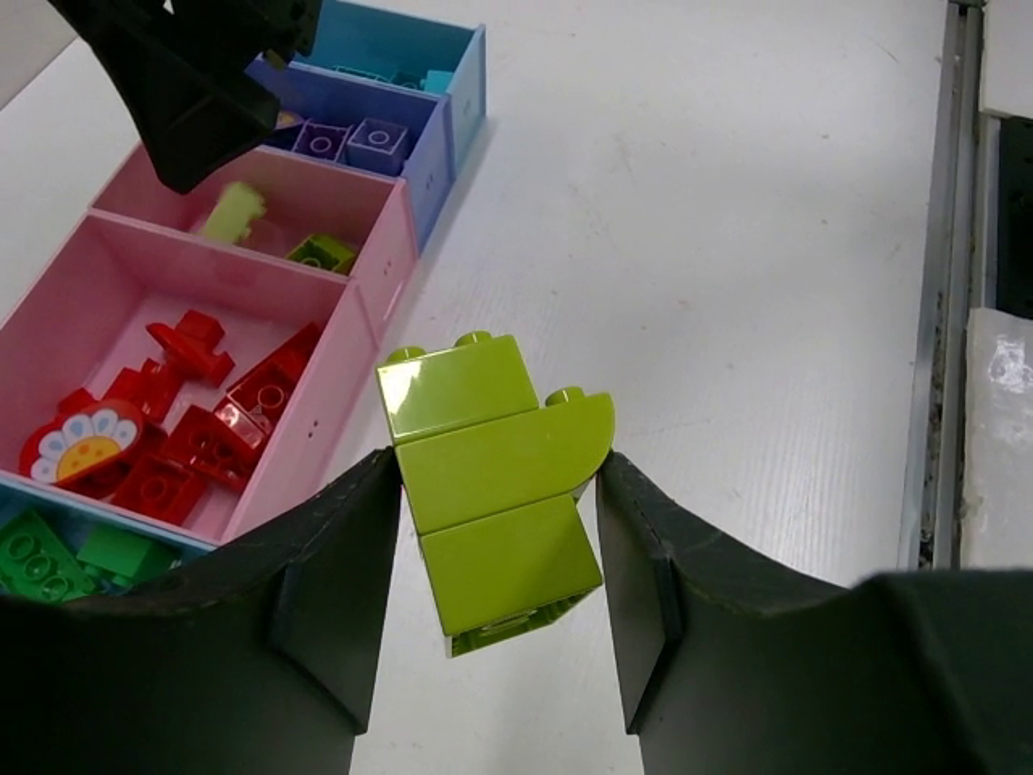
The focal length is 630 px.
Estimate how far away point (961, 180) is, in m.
0.485
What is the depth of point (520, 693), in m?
0.318
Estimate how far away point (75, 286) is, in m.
0.353
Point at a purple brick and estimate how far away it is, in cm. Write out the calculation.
Pixel: (320, 141)
Endpoints: (299, 136), (344, 144)
Size in the image = sqrt((344 - 299)**2 + (144 - 136)**2) = 46 px
Physical size ~ 2.9 cm
Depth = focal length * physical size / size in the image = 630 * 2.9 / 46 = 39.7 cm
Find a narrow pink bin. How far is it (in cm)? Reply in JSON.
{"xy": [123, 275], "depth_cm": 38.4}
